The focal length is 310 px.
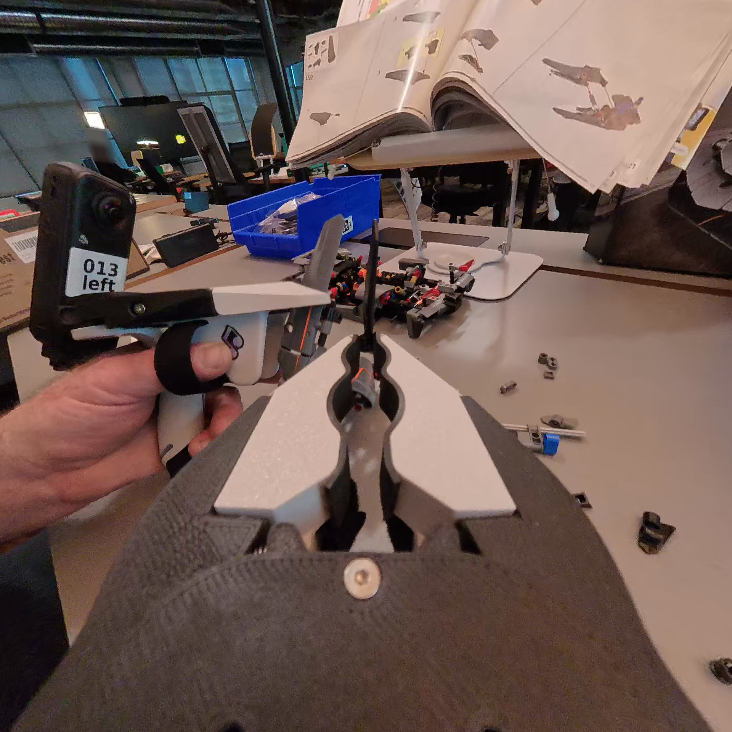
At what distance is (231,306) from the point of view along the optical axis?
17.0 cm

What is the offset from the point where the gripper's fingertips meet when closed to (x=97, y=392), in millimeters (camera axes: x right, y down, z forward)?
(-145, 29, 13)

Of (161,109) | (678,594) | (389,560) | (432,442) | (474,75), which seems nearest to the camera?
(389,560)

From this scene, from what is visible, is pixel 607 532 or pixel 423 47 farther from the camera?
pixel 423 47

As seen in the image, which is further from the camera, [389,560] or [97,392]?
[97,392]

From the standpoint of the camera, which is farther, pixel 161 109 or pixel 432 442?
pixel 161 109

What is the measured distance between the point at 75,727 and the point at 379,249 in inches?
25.35

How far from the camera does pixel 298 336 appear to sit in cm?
19.1

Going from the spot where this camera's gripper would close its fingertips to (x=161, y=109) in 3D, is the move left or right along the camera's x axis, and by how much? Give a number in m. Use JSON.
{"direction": "left", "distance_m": 3.315}

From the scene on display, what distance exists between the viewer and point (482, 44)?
0.294 metres

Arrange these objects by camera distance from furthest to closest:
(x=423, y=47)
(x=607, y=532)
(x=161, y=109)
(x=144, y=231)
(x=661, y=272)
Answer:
(x=161, y=109) → (x=144, y=231) → (x=661, y=272) → (x=423, y=47) → (x=607, y=532)

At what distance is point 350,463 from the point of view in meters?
0.235

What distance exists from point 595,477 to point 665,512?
0.035 metres

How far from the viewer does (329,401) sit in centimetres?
9.2

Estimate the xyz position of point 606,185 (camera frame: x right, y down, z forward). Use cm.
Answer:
(22.2, -16.6, 28.3)

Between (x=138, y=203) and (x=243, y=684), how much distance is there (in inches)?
82.00

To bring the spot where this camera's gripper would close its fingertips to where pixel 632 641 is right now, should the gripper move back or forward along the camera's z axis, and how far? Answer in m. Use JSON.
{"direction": "back", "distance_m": 0.106}

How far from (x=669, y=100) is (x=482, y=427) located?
0.404 metres

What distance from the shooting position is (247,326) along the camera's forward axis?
183mm

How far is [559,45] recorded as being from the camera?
0.996 ft

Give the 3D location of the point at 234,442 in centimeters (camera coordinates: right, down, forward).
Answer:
(-3.4, 2.0, 7.9)

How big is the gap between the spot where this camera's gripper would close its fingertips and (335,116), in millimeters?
425

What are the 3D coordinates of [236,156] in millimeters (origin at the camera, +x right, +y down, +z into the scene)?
(-1741, -2831, 4142)

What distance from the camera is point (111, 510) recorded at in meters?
0.229

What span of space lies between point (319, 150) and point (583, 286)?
39.9 cm

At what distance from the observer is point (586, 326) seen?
0.329 meters

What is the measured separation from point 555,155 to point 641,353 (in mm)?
201
